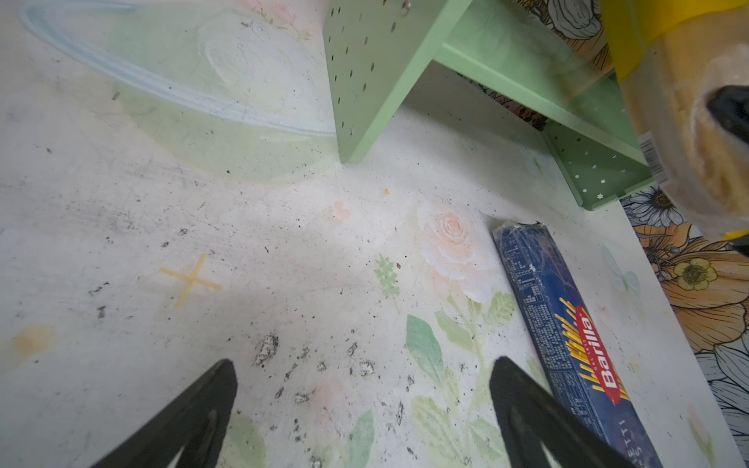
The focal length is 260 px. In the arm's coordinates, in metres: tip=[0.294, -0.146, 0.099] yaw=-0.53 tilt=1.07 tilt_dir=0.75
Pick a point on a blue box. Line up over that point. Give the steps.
Blue box: at (563, 332)
Spot straight below the gripper: (295, 384)
Error right in the image ≈ 0.246 m
Error up in the image ≈ 0.042 m
Image right, in the arm's axes = (cos(yaw), sin(yaw)) = (cos(-0.53), sin(-0.53)) = (0.863, -0.506)
Image up, in the arm's axes = (-sin(yaw), cos(yaw)) = (0.506, 0.863)
Move = error right × image right + error up × image up = 0.246 × (0.863, -0.506) + 0.042 × (0.506, 0.863) = (0.234, -0.088) m
Target = tip + move = (0.294, -0.146) + (0.234, -0.088) = (0.528, -0.234) m
Length of the move = √(0.234² + (-0.088)²) = 0.250 m
Lined up before the move (within 0.02 m)? 0.250 ≥ 0.02, so no
